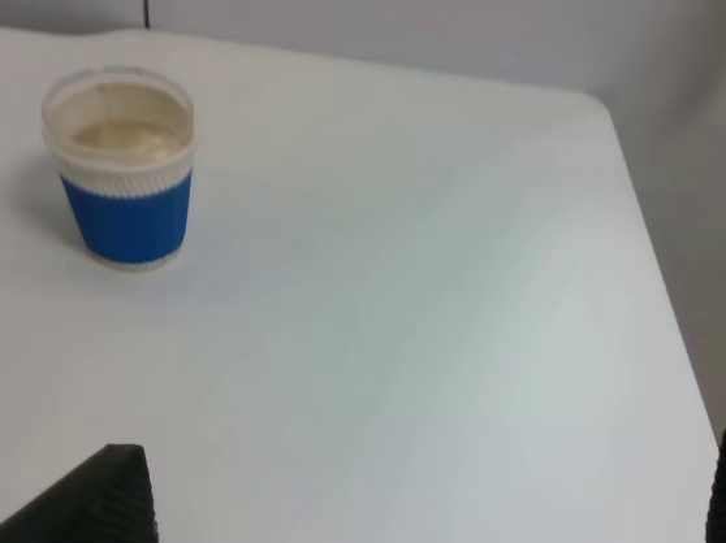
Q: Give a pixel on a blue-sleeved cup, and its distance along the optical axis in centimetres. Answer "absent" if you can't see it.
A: x=124, y=169, 32.5 cm
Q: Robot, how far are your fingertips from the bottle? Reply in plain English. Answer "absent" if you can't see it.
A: absent
